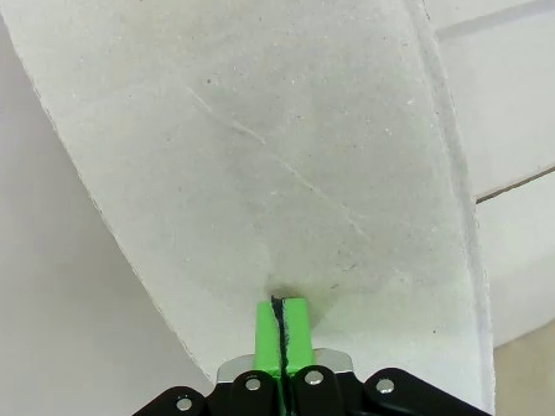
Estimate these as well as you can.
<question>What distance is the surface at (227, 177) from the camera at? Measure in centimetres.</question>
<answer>12.4 centimetres</answer>
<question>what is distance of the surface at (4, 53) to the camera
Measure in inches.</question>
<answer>7.1 inches</answer>
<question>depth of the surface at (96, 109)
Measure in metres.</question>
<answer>0.118 metres</answer>
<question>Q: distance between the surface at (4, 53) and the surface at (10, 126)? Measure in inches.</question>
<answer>1.5 inches</answer>
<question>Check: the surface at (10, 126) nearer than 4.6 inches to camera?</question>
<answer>no</answer>
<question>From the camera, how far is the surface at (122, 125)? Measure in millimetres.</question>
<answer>120 millimetres</answer>
